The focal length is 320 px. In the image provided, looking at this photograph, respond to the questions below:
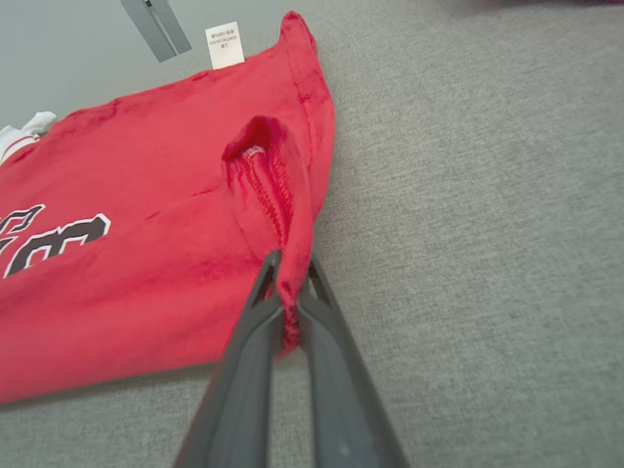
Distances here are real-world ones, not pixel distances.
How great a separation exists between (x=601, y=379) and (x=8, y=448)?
0.787 feet

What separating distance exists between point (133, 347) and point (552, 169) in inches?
7.37

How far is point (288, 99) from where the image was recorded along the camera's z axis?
0.19 m

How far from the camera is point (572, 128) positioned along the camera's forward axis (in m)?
0.15

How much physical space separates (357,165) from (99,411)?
0.17 m

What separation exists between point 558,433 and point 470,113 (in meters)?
0.14

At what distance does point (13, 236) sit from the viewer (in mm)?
195

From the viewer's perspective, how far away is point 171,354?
0.12 meters

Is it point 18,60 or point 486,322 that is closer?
point 486,322

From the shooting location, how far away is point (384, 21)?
24.1cm

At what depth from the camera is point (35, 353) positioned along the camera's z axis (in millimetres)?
130

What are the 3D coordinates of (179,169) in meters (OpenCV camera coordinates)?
(-0.081, -0.039, 0.188)

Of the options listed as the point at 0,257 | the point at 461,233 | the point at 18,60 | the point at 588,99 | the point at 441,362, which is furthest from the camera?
the point at 18,60

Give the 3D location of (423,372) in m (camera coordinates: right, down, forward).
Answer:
(0.038, 0.047, 0.114)

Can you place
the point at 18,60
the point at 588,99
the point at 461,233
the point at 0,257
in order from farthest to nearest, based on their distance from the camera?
the point at 18,60 > the point at 0,257 > the point at 588,99 > the point at 461,233

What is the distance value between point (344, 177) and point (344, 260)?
46 millimetres

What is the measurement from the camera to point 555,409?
0.333ft

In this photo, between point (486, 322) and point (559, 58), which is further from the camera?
point (559, 58)

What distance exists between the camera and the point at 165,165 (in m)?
0.19

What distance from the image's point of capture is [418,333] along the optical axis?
120 mm

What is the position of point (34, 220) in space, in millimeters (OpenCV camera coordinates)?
(-192, -10, 200)

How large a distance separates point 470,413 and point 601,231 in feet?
0.26

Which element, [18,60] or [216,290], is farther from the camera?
[18,60]
